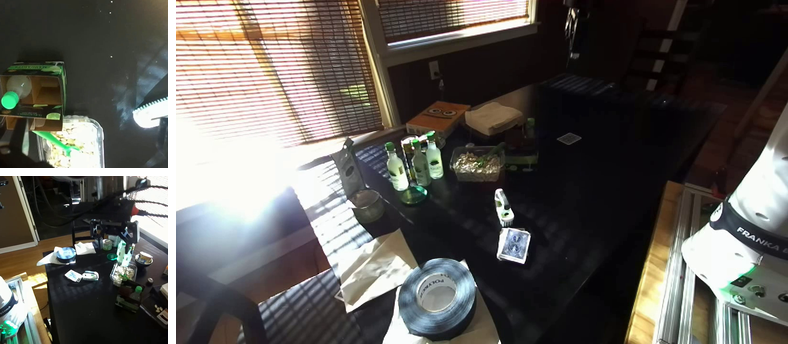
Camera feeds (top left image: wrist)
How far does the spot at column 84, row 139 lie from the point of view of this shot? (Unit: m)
0.545 metres
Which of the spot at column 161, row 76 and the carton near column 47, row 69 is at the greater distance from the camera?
The spot at column 161, row 76
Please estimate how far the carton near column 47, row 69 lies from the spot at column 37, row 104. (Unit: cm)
7.3 centimetres
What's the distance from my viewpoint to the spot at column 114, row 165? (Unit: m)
0.620 metres
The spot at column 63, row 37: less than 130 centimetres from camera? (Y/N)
Y
